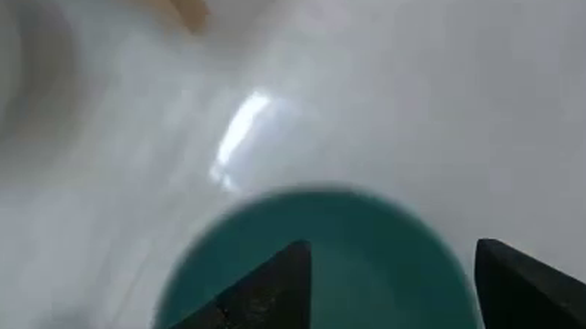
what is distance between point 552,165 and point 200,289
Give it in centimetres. About 24 cm
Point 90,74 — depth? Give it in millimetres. About 323 mm
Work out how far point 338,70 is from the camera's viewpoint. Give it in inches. About 12 in
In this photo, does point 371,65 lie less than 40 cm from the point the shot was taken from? Yes
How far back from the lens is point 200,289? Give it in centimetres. About 25 cm
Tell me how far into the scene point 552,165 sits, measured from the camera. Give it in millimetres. About 307 mm
